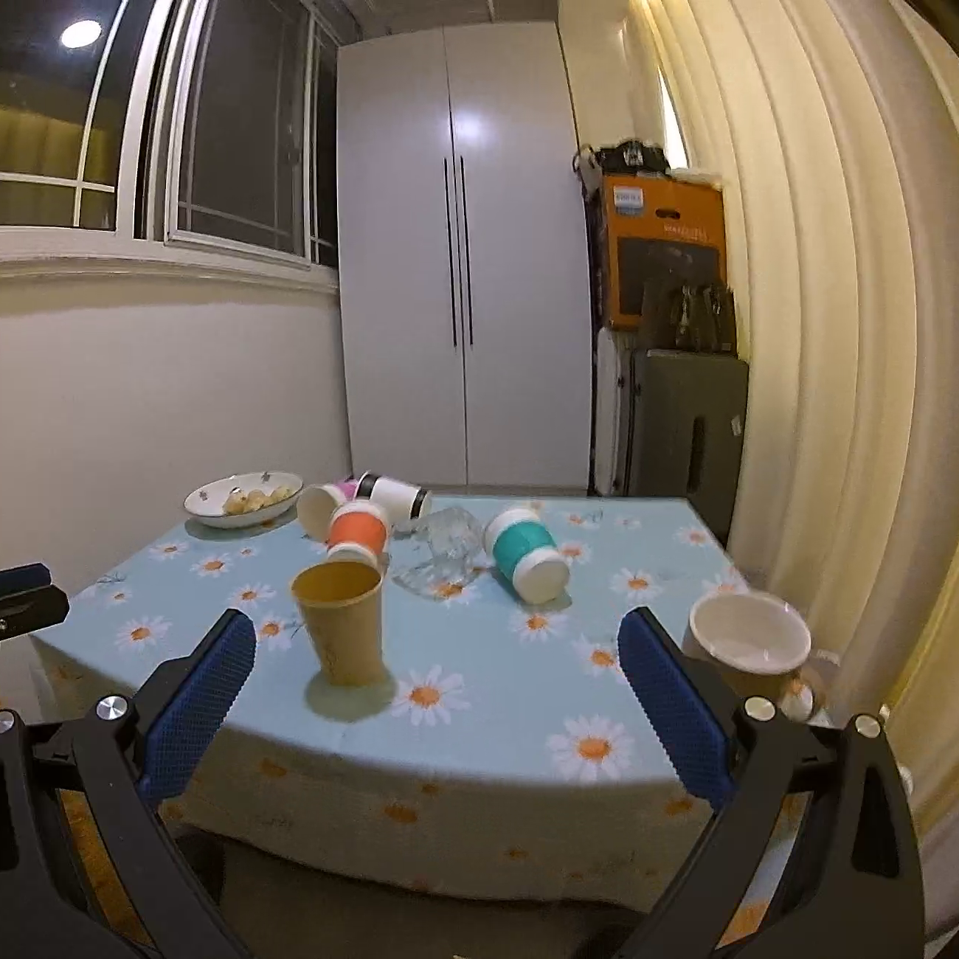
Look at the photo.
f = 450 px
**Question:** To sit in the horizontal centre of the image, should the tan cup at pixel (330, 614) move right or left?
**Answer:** right

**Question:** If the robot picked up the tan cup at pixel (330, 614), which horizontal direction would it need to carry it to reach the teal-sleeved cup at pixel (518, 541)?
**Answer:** right

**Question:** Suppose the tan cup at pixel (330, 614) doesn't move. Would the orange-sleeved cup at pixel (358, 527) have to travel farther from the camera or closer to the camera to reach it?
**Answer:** closer

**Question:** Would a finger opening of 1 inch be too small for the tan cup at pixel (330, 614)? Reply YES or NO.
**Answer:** YES

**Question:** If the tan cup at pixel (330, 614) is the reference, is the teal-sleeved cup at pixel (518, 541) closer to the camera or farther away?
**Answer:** farther

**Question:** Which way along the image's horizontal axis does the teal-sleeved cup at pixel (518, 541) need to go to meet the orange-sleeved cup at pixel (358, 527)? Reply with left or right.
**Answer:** left

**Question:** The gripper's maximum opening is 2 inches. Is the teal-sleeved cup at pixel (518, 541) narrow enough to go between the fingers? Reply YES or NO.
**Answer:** NO

